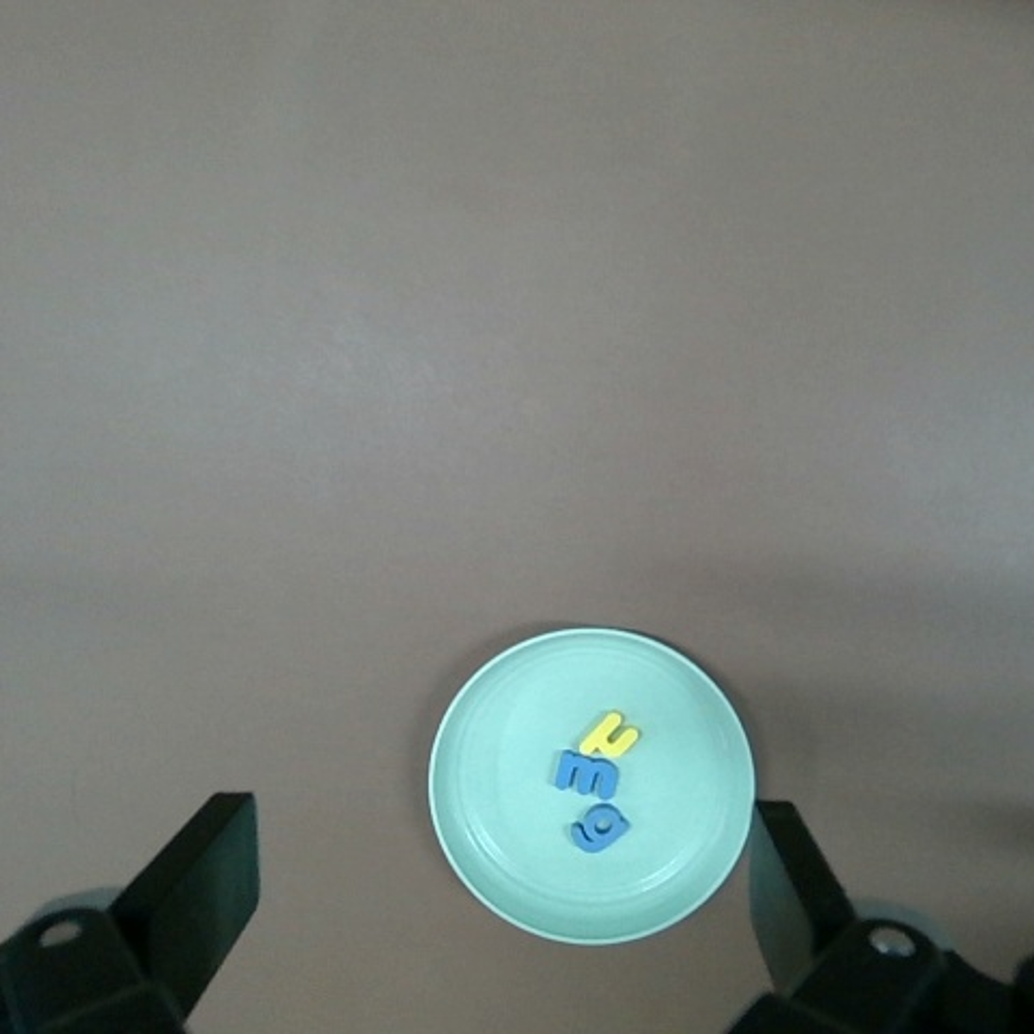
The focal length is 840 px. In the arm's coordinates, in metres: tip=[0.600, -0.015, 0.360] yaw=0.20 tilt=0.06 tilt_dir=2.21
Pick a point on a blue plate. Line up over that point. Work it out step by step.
Blue plate: at (578, 877)
Spot straight below the gripper: (559, 607)
Gap right in the image ≈ 0.009 m
Gap up in the image ≈ -0.174 m
Image right, in the arm's axes = (cos(yaw), sin(yaw)) = (cos(0.20), sin(0.20)) = (0.980, 0.199)
Image up, in the arm's axes = (-sin(yaw), cos(yaw)) = (-0.199, 0.980)
Move = gap right × image right + gap up × image up = 0.009 × (0.980, 0.199) + (-0.174) × (-0.199, 0.980) = (0.043, -0.169) m
Target = tip + move = (0.600, -0.015) + (0.043, -0.169) = (0.643, -0.184) m
Distance to move = √(0.043² + (-0.169)²) = 0.174 m
Lined up already (within 0.02 m)? 0.174 ≥ 0.02, so no
